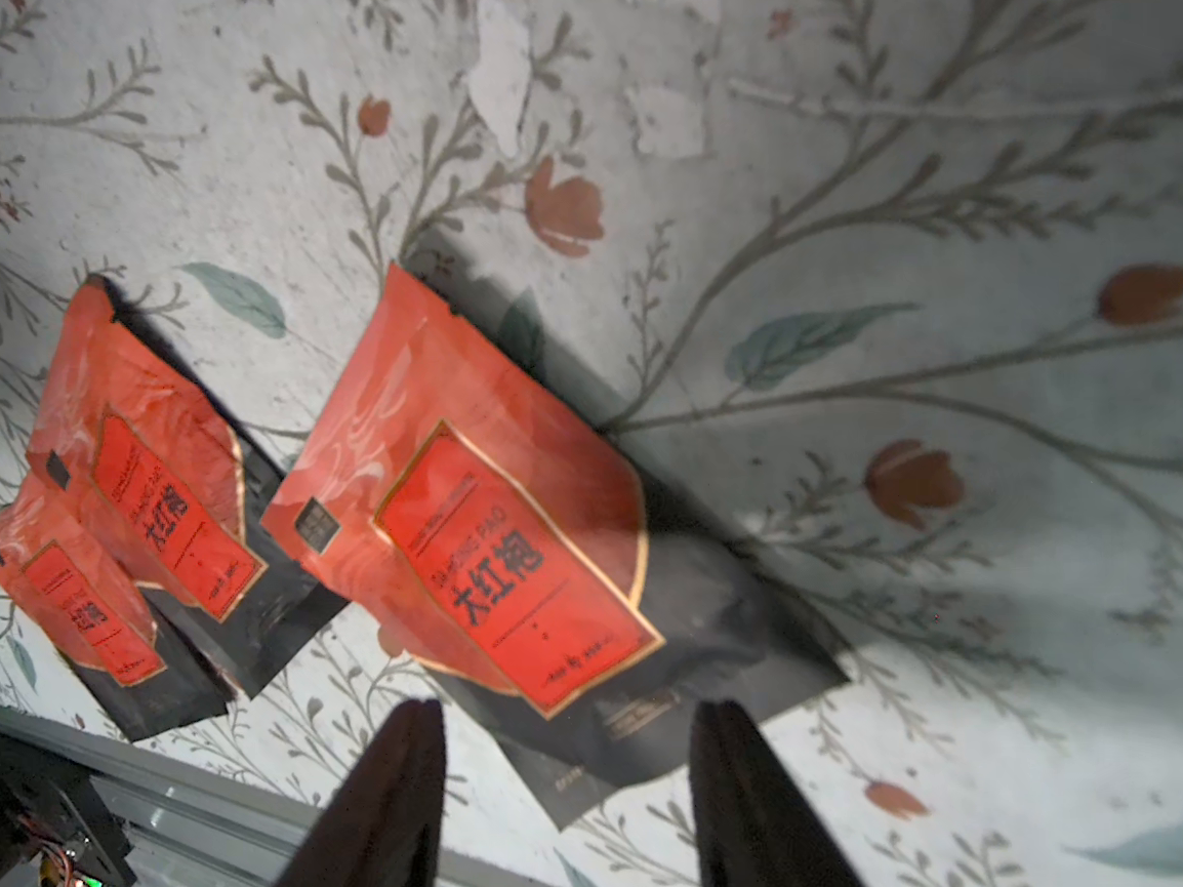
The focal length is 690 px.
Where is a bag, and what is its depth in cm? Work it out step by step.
Pixel: (60, 579)
Edges: (1, 510), (185, 724)
Apparent span = √((185 - 1)² + (724 - 510)²) = 282 px
Physical span ≈ 8.7 cm
Distance = focal length × physical span / apparent span = 690 × 8.7 / 282 = 21.3 cm
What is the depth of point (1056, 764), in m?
0.10
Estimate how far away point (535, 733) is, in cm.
14.1
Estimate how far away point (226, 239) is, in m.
0.13
